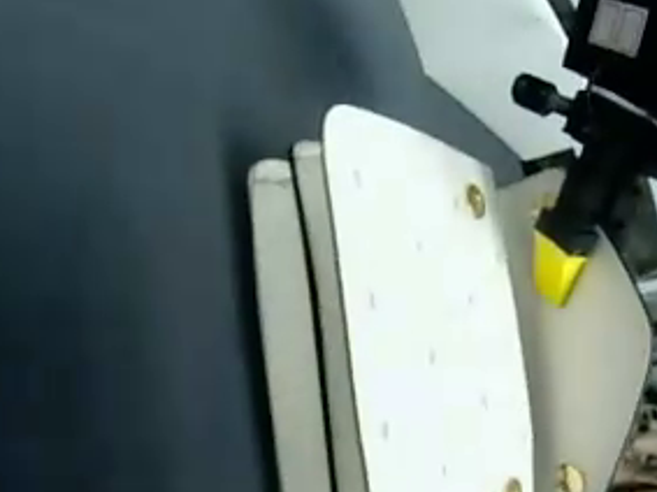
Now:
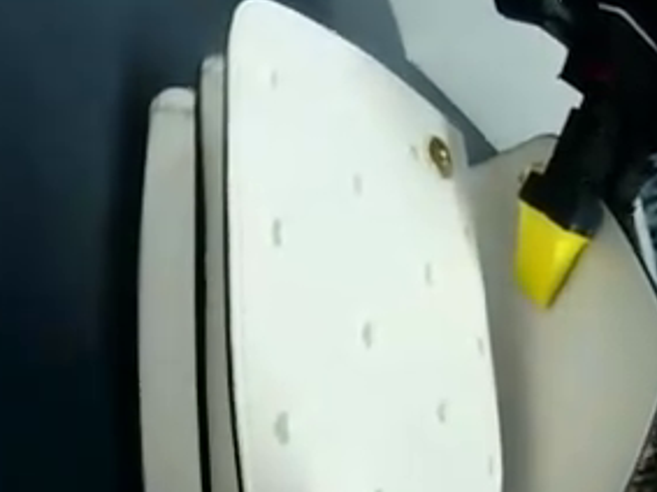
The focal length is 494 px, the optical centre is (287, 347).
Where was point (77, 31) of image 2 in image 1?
[157, 96]
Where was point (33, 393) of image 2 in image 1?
[158, 394]
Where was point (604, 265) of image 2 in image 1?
[599, 278]
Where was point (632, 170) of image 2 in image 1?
[624, 194]
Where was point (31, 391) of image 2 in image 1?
[156, 393]
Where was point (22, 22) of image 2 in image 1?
[112, 91]
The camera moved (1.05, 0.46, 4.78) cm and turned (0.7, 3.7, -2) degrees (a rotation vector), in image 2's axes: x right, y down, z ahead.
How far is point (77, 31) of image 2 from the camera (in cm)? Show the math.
Match in image 1: (157, 96)
Lens distortion: too large to triangulate
Depth by eye ≈ 13.8 cm
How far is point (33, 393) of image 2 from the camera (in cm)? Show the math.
Match in image 1: (158, 394)
Lens distortion: too large to triangulate
Depth by eye ≈ 11.9 cm
